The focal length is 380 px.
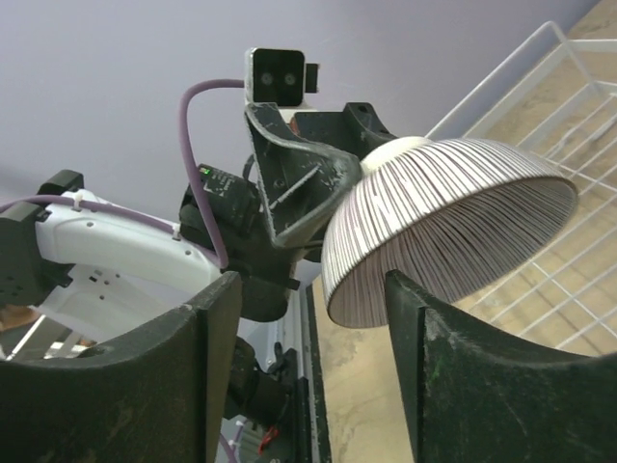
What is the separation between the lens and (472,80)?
63.0 centimetres

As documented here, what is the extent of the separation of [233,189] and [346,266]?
201 millimetres

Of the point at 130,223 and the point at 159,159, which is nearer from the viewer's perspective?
the point at 130,223

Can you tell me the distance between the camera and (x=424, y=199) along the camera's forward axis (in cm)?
11.7

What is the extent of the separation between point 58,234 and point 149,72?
0.368 m

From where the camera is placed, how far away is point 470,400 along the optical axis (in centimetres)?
6.8

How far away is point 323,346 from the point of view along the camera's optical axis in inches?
22.91

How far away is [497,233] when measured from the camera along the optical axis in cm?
17.6

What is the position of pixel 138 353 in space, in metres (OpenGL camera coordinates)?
(-0.033, -0.022, -0.070)

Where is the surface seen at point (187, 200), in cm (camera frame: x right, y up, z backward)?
(-10.4, 3.0, -30.9)

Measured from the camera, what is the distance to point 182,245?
353 mm

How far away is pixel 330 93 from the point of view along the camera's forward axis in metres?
0.628

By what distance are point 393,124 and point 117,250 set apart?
0.487 metres

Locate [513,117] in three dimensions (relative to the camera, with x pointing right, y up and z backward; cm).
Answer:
(29.1, 17.5, -55.0)

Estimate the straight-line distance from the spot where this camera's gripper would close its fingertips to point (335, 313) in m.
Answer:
0.024

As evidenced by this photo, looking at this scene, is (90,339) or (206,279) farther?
(90,339)

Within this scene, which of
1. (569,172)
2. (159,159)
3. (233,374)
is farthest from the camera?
(159,159)

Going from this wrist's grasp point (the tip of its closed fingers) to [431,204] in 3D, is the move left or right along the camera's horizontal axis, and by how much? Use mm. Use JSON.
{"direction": "right", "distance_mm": 36}

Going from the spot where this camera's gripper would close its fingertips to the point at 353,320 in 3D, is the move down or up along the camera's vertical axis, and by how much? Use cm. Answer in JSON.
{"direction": "down", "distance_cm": 2.5}

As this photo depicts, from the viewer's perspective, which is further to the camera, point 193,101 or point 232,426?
point 193,101

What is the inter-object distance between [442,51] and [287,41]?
9.83 inches

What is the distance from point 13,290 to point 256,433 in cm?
36.1

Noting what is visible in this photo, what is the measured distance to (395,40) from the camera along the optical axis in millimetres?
599

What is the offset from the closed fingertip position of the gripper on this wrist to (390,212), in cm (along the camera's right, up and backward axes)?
(2.6, 2.4, 2.6)

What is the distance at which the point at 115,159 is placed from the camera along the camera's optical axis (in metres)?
0.657

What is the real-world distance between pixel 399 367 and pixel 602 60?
1.814 ft

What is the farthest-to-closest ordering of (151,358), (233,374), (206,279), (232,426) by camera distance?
(232,426) → (233,374) → (206,279) → (151,358)
